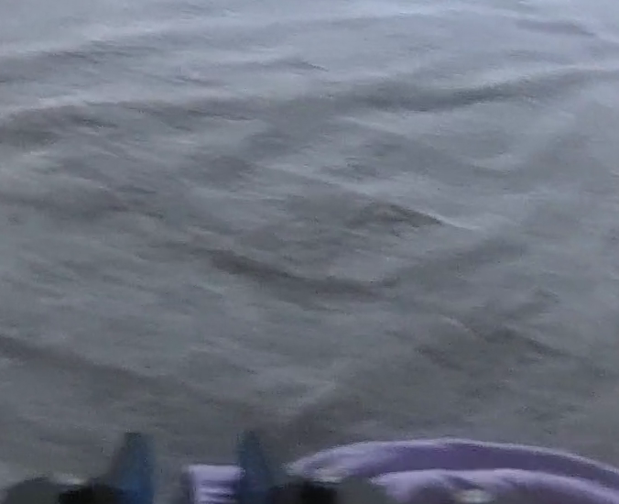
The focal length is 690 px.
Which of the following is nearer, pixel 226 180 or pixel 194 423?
pixel 194 423

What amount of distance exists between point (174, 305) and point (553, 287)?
0.500 ft

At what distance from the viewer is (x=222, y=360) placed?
0.626ft

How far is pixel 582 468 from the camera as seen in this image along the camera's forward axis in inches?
7.02

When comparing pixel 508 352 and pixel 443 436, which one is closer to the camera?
pixel 443 436

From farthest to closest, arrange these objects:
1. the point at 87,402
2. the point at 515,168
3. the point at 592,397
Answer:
1. the point at 515,168
2. the point at 592,397
3. the point at 87,402

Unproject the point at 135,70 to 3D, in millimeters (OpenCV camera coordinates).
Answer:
(-82, -89, 315)

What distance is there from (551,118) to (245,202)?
0.249 m

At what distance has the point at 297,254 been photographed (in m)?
0.236

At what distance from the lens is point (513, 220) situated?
29.6 cm

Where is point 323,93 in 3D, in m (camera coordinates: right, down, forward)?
(0.009, -0.080, 0.343)

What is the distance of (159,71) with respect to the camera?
1.044ft

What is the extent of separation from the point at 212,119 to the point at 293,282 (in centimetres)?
10.4

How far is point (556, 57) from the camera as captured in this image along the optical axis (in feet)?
1.741

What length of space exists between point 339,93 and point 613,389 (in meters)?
0.202

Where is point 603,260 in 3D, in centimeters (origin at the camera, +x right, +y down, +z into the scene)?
(13.5, 0.3, 29.2)

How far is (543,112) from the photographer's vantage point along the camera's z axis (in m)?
0.416

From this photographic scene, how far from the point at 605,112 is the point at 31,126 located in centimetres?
38.9

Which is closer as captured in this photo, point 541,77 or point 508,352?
point 508,352

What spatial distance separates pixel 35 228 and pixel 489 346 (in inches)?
6.18

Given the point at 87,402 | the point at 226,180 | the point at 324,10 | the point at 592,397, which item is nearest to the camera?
the point at 87,402

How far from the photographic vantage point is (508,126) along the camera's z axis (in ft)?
1.244

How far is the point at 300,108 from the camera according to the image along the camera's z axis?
323mm
